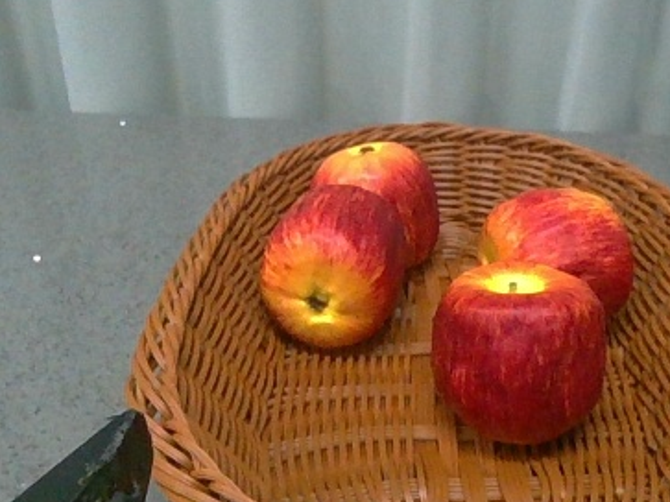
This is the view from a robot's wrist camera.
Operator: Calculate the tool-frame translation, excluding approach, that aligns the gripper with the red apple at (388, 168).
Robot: 0.5 cm left; 7.5 cm down.
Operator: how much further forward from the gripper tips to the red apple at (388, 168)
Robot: 27.3 cm.
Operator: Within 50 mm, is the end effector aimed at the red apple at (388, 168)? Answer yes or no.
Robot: No.
